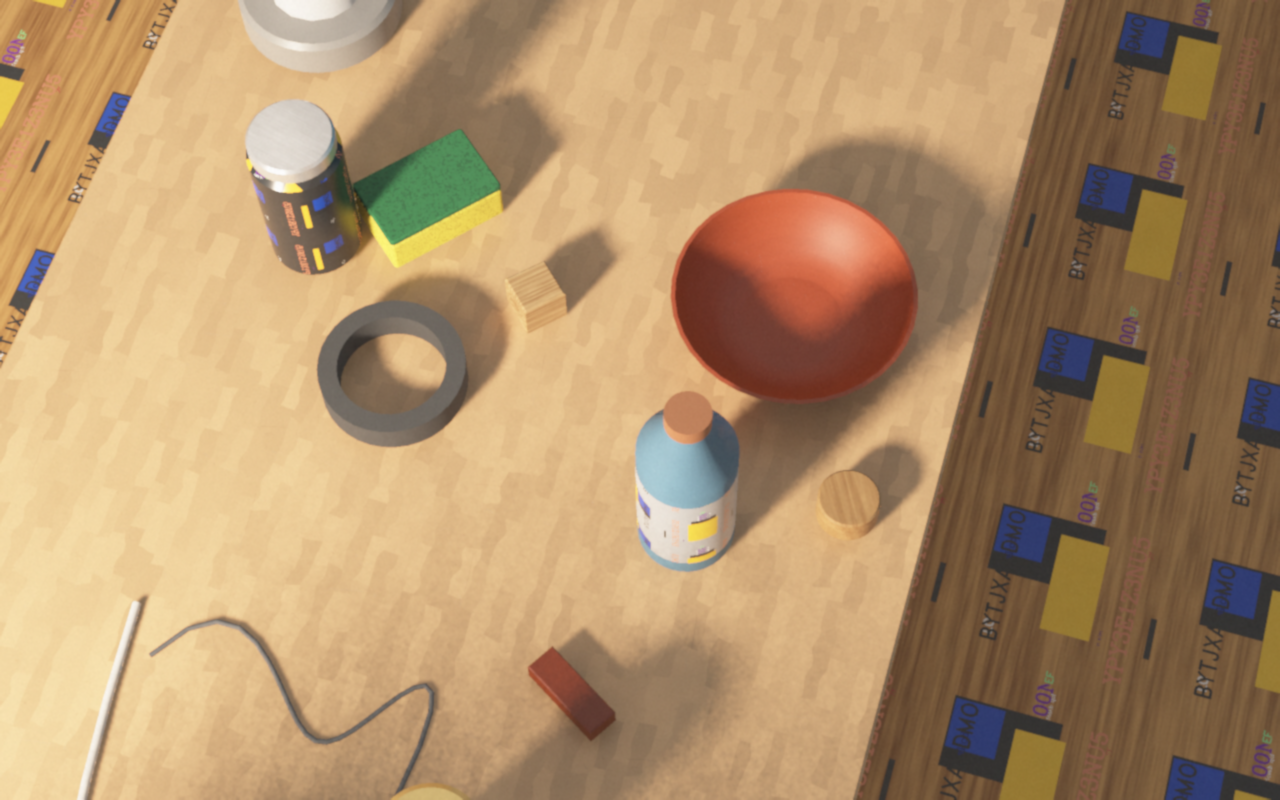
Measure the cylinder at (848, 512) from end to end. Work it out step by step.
Actual span ~ 4.7 cm
Edges: (848, 470), (848, 539)
Span in the image = 539 - 470 = 69 px
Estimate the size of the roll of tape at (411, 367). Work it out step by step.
Actual span ~ 10.3 cm
Edges: (322, 395), (464, 352)
Span in the image = sqrt((464 - 322)**2 + (395 - 352)**2) = 148 px
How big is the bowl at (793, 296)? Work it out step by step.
Actual span ~ 17.1 cm
Edges: (671, 296), (917, 296)
Span in the image = 917 - 671 = 246 px
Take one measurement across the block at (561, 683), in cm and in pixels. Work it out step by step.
Actual span ~ 6.3 cm
Edges: (538, 658), (604, 728)
Span in the image = sqrt((604 - 538)**2 + (728 - 658)**2) = 96 px
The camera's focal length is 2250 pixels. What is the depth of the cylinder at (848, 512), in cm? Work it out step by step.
Depth = focal length * actual span / span in the image = 2250 * 4.7 / 69 = 153.3 cm
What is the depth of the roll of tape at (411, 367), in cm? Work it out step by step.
Depth = focal length * actual span / span in the image = 2250 * 10.3 / 148 = 156.6 cm
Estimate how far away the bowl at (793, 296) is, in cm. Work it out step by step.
Depth = focal length * actual span / span in the image = 2250 * 17.1 / 246 = 156.4 cm
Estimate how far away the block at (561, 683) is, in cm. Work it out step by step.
Depth = focal length * actual span / span in the image = 2250 * 6.3 / 96 = 147.7 cm
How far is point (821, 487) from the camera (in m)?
1.512
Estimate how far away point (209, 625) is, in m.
1.496
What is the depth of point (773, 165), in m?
1.658
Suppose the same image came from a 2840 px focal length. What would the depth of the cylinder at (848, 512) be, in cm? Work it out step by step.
Depth = focal length * actual span / span in the image = 2840 * 4.7 / 69 = 193.4 cm
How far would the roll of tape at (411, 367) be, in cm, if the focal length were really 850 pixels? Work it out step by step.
Depth = focal length * actual span / span in the image = 850 * 10.3 / 148 = 59.2 cm
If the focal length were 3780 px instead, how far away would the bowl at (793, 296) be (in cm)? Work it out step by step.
Depth = focal length * actual span / span in the image = 3780 * 17.1 / 246 = 262.8 cm
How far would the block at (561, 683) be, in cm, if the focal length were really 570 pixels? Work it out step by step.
Depth = focal length * actual span / span in the image = 570 * 6.3 / 96 = 37.4 cm
